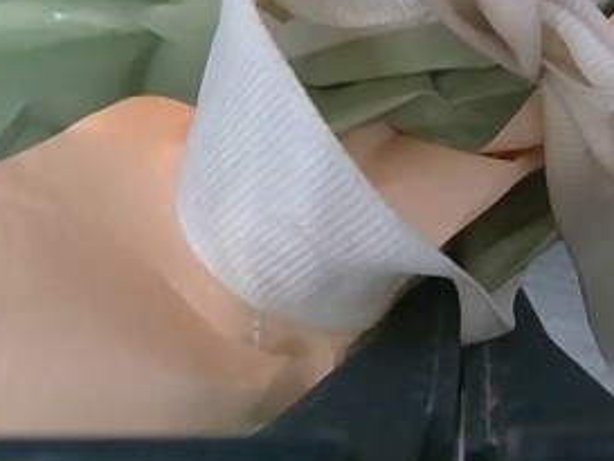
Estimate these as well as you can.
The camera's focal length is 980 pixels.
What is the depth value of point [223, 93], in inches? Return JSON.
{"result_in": 4.0}
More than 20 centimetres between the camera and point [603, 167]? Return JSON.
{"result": false}
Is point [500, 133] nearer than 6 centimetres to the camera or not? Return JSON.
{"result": false}
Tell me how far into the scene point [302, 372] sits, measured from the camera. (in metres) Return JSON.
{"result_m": 0.115}
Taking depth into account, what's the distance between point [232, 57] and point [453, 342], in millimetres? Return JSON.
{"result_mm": 37}
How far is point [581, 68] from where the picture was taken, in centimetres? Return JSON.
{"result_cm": 10.5}
